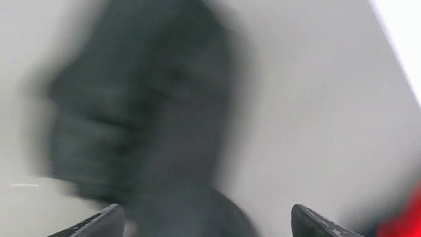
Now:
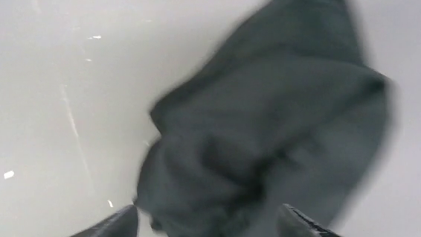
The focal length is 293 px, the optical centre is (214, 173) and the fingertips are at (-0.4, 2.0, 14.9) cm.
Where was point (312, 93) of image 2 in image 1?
[174, 37]
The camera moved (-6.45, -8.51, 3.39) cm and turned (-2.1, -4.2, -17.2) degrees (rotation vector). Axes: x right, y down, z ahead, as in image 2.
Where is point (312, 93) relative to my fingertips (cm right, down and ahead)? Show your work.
Same point in image 1: (174, 37)
Lens distortion: small
Corrected for the turn = (174, 37) rotated by (2.1, 4.2, 17.2) degrees = (239, 22)
Parallax in x = 239 - 312 = -73 px
Pixels from centre = 239 - 214 = 25 px
Depth = (focal length × move right - pixels from centre × move ahead) / parallax = (293 × (-6.45) - 25 × 3.39) / (-73) = (-1889.85 - 84.75) / (-73) = -1974.6 / (-73) = 27.0 cm
Right of the camera = (x - centre x) × depth / focal length = (312 - 214) × 27.0 / 293 = 9.0 cm
Down from the camera = (y - centre y) × depth / focal length = (93 - 173) × 27.0 / 293 = -7.4 cm
From the fingertips = (right, down, depth) - fingertips = (9.0, -7.4, 27.0) - (-0.4, 2.0, 14.9) = (9.4, -9.4, 12.1) cm
Is that point where the fingertips would close? no
